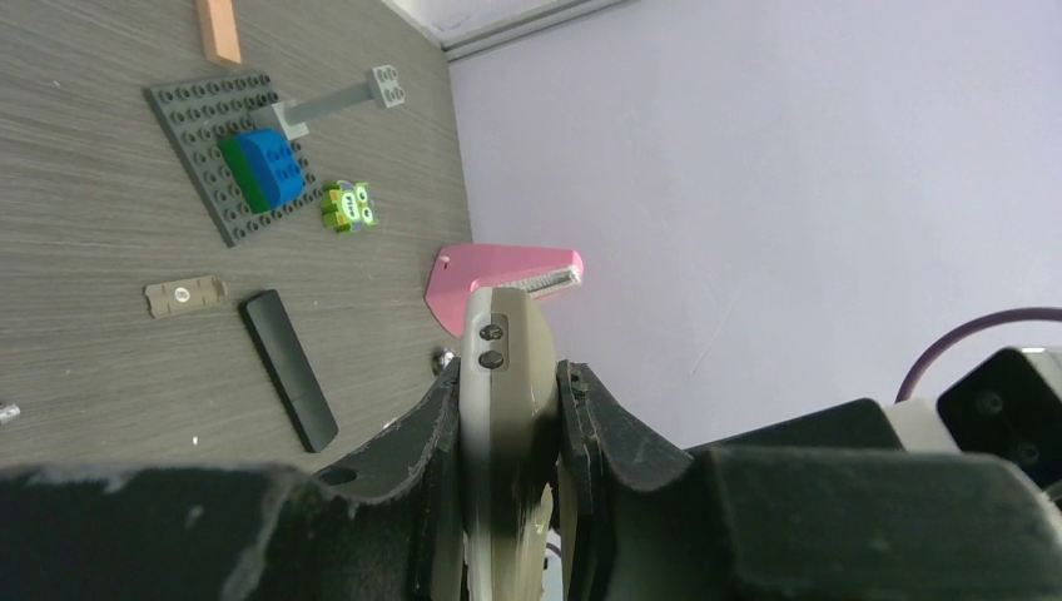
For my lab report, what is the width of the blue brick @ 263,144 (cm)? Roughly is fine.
3
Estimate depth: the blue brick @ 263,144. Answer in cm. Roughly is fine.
44
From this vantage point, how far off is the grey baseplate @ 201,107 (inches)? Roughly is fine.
17
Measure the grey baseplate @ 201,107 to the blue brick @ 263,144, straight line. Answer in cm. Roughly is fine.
6
